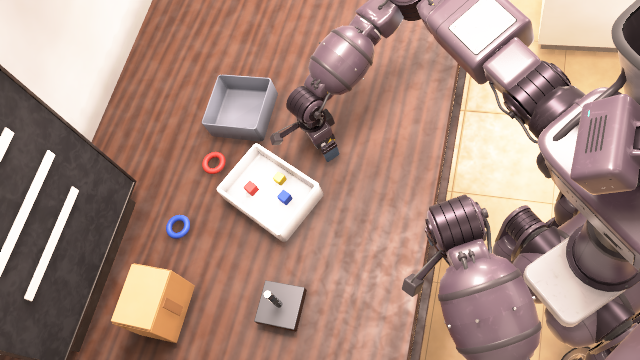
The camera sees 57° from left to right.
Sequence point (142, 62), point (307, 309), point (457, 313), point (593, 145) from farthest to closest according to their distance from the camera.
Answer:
point (142, 62) > point (307, 309) > point (593, 145) > point (457, 313)

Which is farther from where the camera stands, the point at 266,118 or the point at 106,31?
the point at 106,31

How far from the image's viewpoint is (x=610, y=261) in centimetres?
136.6

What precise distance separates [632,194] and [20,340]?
3.992 ft

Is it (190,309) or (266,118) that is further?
(266,118)

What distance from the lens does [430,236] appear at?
0.876 metres

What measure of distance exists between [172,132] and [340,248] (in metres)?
0.610

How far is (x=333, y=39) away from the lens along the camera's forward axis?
1309 millimetres

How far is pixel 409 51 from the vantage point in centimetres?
159.4

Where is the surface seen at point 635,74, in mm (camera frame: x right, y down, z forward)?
(497, -166, 925)

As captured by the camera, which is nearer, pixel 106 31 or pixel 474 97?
pixel 106 31

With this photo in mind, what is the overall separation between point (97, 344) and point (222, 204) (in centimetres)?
45.3

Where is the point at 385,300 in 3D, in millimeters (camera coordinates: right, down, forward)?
(147, 271, 1318)

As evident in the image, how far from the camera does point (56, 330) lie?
4.386 feet

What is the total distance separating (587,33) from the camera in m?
2.373

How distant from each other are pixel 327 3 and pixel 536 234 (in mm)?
898

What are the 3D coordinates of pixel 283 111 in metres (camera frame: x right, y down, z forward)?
(-0.100, -0.187, 1.602)

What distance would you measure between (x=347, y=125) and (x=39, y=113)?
72.8 cm

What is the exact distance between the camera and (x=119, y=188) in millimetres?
1495

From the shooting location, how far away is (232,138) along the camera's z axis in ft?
5.234

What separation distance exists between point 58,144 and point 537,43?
2055mm

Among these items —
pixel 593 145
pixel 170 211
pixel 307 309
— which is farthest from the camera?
pixel 170 211

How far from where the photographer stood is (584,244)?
143.2 cm
